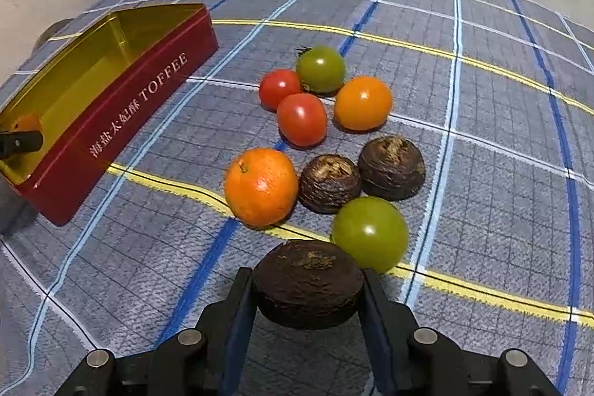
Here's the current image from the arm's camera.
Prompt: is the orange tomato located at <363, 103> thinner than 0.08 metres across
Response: Yes

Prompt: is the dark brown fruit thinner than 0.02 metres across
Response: No

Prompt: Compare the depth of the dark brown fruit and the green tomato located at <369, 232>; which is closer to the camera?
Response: The dark brown fruit

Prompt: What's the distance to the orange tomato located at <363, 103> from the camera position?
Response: 0.188 metres

